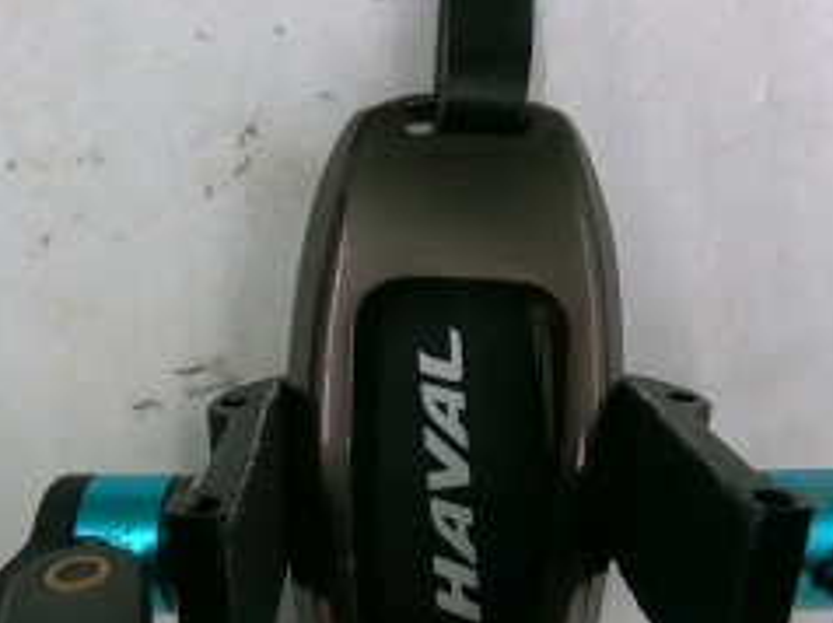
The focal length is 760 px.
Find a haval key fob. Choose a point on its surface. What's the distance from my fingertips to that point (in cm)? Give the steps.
Where the fingertips would meet: at (430, 453), depth ≈ 11.2 cm
Haval key fob: at (456, 309), depth ≈ 8.2 cm
Forward = object depth - fingertip depth = 8.2 - 11.2 = -3.0 cm
Right of the fingertips ≈ 0.0 cm
Down from the fingertips ≈ -1.7 cm
Total distance = √(forward² + right² + down²) = √((-3.0)² + 0.0² + (-1.7)²) = 3.4 cm
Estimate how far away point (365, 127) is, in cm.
8.5
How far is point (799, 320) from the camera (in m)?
0.109
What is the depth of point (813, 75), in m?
0.108
